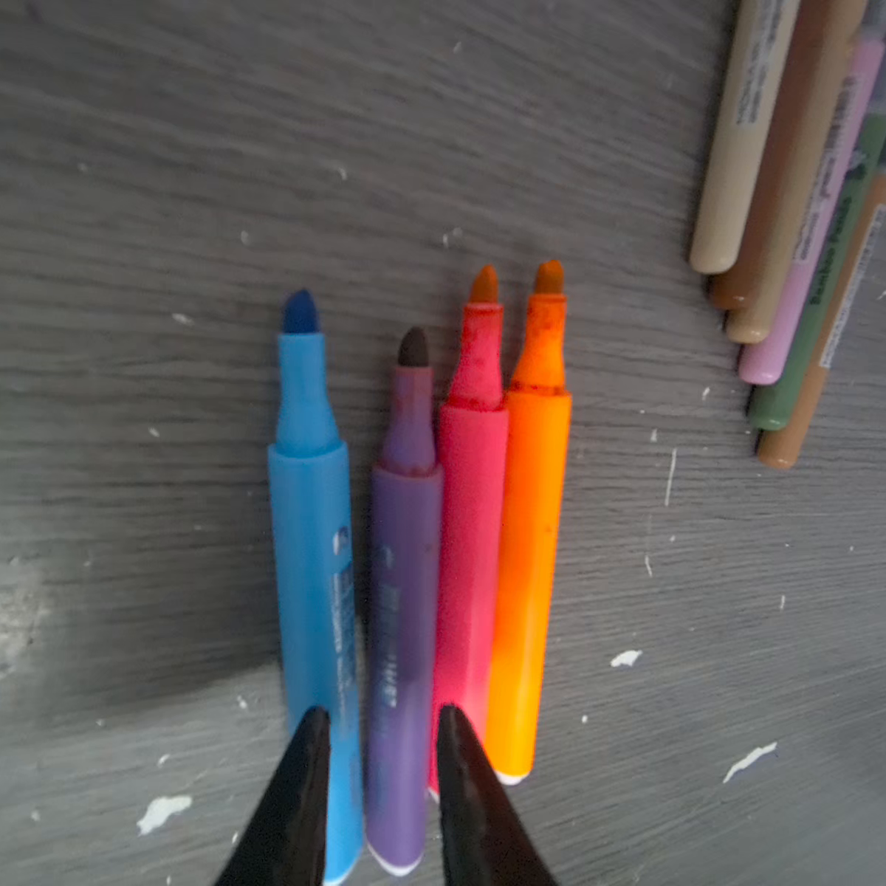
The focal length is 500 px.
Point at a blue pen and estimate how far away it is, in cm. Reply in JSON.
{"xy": [308, 459], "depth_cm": 8.3}
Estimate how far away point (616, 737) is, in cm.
16.2
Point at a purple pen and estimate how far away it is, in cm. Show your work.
Location: (407, 472)
Edge pixels: (372, 601), (436, 602)
Size in pixels = sqrt((436 - 372)**2 + (602 - 601)**2) = 64 px
Real size ~ 1.3 cm
Distance from the camera = focal length * real size / size in pixels = 500 * 1.3 / 64 = 10.2 cm
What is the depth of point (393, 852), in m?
0.115
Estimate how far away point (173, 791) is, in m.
0.107
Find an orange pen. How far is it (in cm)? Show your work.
Location: (540, 401)
Edge pixels: (515, 783), (547, 262)
Size in pixels = sqrt((547 - 515)**2 + (783 - 262)**2) = 522 px
Real size ~ 11.3 cm
Distance from the camera = focal length * real size / size in pixels = 500 * 11.3 / 522 = 10.8 cm
